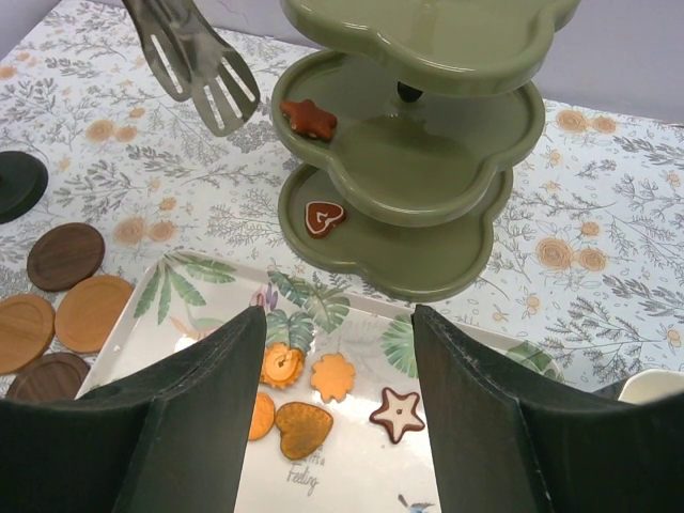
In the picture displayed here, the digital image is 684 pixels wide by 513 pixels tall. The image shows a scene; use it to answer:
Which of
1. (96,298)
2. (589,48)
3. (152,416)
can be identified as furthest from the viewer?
(589,48)

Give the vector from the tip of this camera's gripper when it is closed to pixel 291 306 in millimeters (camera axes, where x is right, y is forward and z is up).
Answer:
(-53, 298, -29)

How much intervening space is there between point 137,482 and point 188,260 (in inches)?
17.33

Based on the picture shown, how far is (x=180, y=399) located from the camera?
0.073 meters

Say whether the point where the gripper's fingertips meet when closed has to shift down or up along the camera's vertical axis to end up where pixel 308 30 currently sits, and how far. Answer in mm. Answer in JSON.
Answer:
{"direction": "up", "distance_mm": 160}

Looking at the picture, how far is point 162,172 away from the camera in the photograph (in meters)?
0.543

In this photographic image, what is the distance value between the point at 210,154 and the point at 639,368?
545 mm

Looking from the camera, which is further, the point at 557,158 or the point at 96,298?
the point at 557,158

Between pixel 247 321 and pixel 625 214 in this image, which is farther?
pixel 625 214

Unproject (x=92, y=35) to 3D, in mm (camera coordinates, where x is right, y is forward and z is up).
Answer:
(-405, 672, 365)

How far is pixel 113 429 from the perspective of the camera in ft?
0.172

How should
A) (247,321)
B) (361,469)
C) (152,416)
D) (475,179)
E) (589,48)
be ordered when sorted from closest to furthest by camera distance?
1. (152,416)
2. (247,321)
3. (475,179)
4. (361,469)
5. (589,48)

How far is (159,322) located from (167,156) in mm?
232

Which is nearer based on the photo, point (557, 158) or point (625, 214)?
point (625, 214)

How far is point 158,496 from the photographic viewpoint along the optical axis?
2.71 inches

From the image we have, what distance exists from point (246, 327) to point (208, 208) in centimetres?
42.5

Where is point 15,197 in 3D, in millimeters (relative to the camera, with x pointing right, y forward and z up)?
(-410, 520, 80)

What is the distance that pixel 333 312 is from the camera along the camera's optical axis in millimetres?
442

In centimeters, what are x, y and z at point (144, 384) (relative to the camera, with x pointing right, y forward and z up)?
(-3.8, 7.9, -2.3)

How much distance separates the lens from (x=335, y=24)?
246 millimetres

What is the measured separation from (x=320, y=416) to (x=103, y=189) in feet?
1.313

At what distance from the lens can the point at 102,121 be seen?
58.8 cm

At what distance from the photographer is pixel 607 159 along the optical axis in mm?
514

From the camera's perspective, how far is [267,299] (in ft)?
1.483

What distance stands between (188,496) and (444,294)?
38.9 centimetres

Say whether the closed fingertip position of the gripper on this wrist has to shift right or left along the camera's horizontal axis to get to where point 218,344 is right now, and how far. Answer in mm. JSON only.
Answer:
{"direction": "left", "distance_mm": 29}

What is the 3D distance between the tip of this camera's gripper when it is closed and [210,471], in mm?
71
